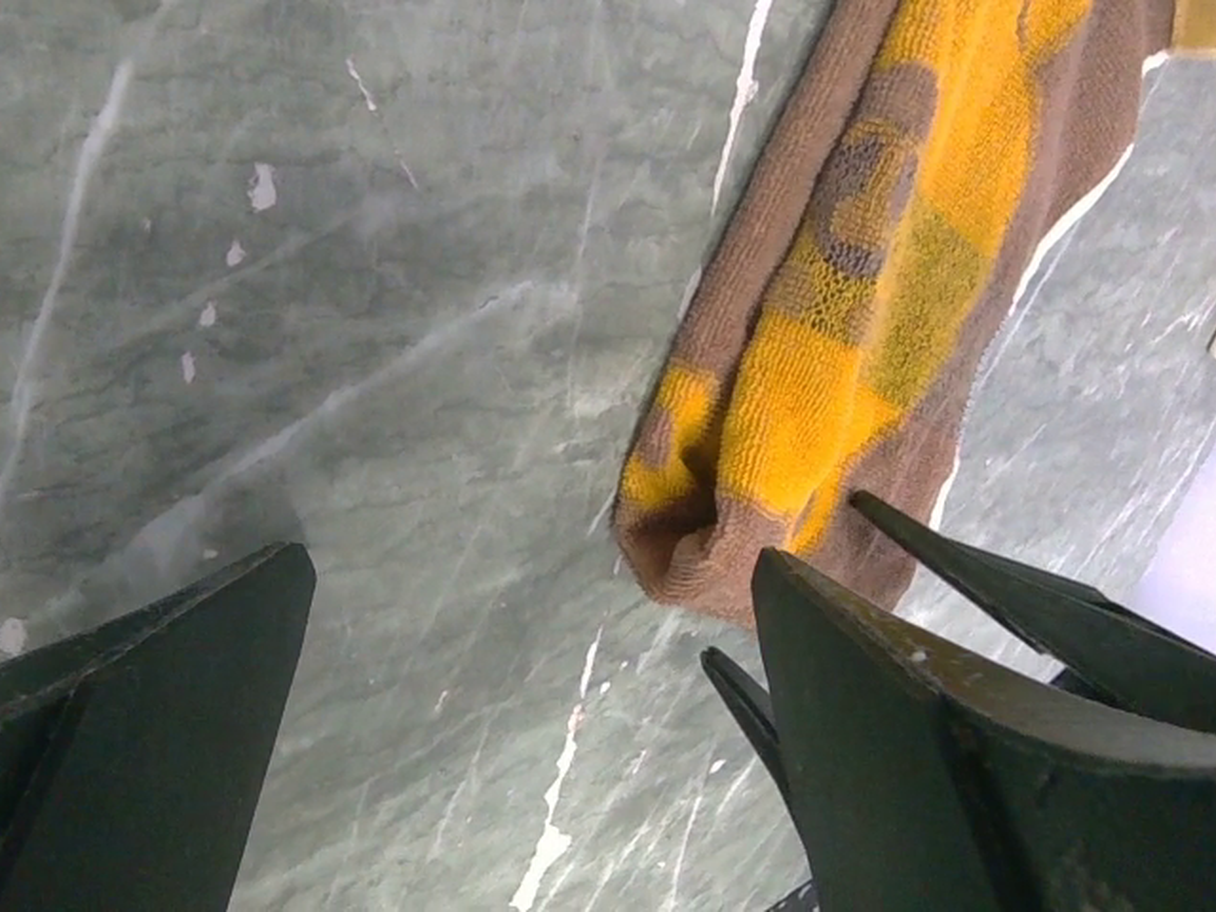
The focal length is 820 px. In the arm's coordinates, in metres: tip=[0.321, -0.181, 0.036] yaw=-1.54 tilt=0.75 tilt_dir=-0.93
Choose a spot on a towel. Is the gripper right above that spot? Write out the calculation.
Towel: pixel (952, 132)
Spot straight below the gripper: (439, 486)
Error right in the picture ≈ 0.131 m
Error up in the picture ≈ 0.065 m
Picture right, in the arm's axes = (cos(yaw), sin(yaw)) = (cos(-1.54), sin(-1.54)) = (0.031, -1.000)
Picture up, in the arm's axes = (-sin(yaw), cos(yaw)) = (1.000, 0.031)
Move = error right * picture right + error up * picture up = 0.131 * (0.031, -1.000) + 0.065 * (1.000, 0.031) = (0.069, -0.129) m
New position = tip + move = (0.321, -0.181) + (0.069, -0.129) = (0.390, -0.310) m
Length of the move = sqrt(0.069^2 + (-0.129)^2) = 0.146 m
Lined up (within 0.02 m)? 0.146 >= 0.02, so no
